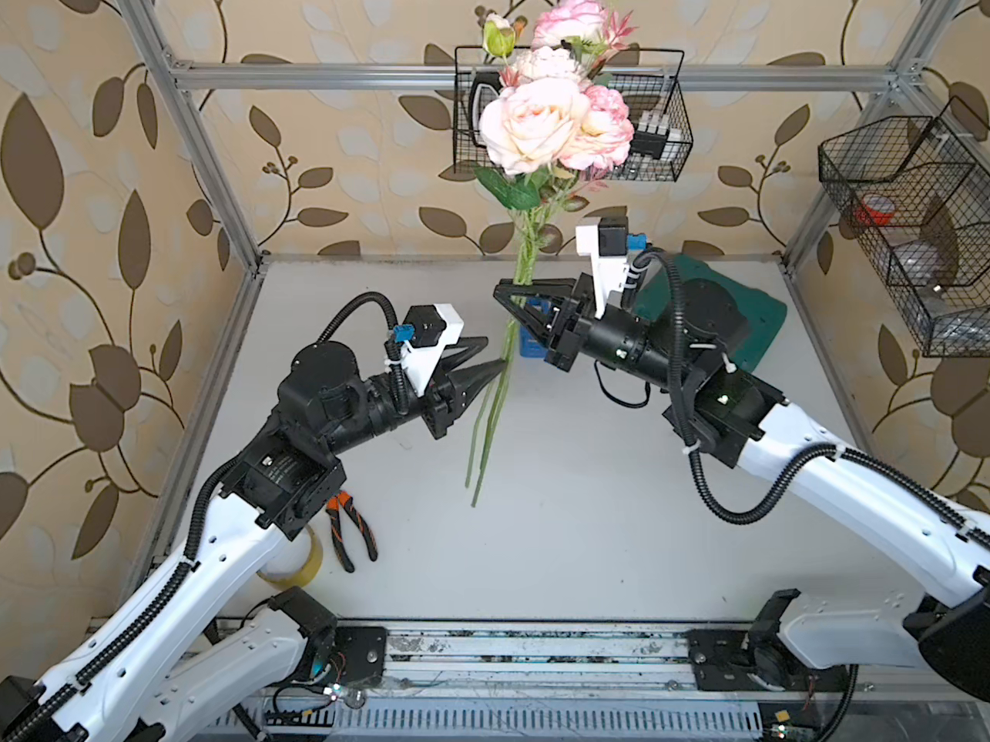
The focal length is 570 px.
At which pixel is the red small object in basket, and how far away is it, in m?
(863, 212), 0.828 m
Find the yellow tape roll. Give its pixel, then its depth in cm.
(307, 573), 80.2 cm
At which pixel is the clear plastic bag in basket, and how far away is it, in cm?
(918, 263), 81.1 cm
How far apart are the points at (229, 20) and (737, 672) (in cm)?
118.8
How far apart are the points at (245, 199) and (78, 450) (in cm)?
57.9
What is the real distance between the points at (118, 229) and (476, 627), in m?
0.772
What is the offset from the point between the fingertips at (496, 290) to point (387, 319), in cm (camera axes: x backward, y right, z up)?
6.0, -10.2, -2.9
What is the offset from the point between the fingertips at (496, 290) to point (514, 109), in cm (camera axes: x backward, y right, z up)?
15.2, 1.1, 13.2
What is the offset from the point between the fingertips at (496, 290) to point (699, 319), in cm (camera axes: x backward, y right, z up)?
11.0, 16.9, -2.9
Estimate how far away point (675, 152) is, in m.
0.852
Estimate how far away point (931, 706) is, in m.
0.760
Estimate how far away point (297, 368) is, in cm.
49.0
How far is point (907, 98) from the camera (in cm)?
92.0
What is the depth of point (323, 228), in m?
1.207
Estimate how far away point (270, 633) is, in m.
0.615
